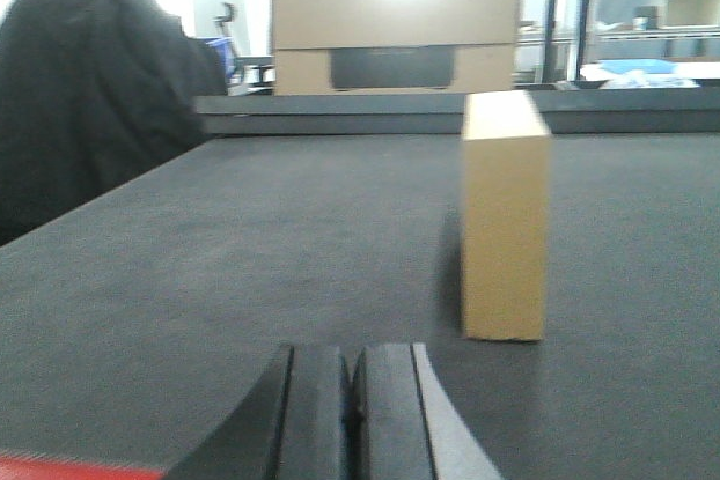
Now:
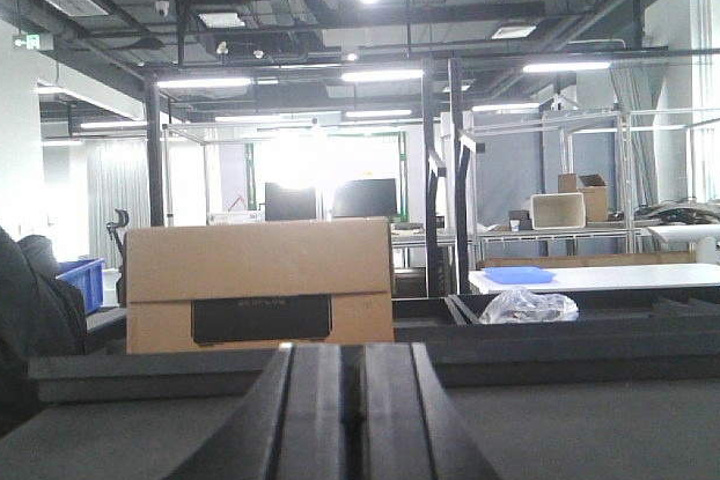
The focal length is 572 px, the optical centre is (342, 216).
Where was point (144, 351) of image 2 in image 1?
[290, 92]
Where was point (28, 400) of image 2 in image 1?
[192, 135]
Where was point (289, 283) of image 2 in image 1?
[419, 34]
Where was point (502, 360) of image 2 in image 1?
[617, 109]
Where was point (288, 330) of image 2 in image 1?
[415, 78]
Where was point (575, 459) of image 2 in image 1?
[677, 174]
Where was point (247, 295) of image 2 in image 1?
[379, 45]
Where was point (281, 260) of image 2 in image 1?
[412, 11]
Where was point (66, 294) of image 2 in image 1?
[211, 54]
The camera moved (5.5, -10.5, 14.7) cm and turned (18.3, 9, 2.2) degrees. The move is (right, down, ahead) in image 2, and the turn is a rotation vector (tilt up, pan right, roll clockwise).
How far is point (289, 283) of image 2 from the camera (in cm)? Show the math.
Match in image 1: (419, 34)
Lens distortion: small
With the camera's turn undone = (419, 34) rotated by (-18.3, -9, -2.2) degrees = (323, 222)
Disparity in y = 222 - 283 = -61 px
Pixels from centre = 222 - 216 = 6 px
Depth = (focal length * move down - pixels from centre * move ahead) / disparity = (572 * (-10.5) - 6 * 14.7) / (-61) = (-6006 - 88.2) / (-61) = -6094.2 / (-61) = 99.9 cm
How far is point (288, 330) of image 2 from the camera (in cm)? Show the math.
Match in image 1: (415, 78)
Lens distortion: small
With the camera's turn undone = (415, 78) rotated by (-18.3, -9, -2.2) degrees = (322, 263)
Disparity in y = 263 - 330 = -67 px
Pixels from centre = 263 - 216 = 47 px
Depth = (focal length * move down - pixels from centre * move ahead) / disparity = (572 * (-10.5) - 47 * 14.7) / (-67) = (-6006 - 690.9) / (-67) = -6696.9 / (-67) = 100.0 cm
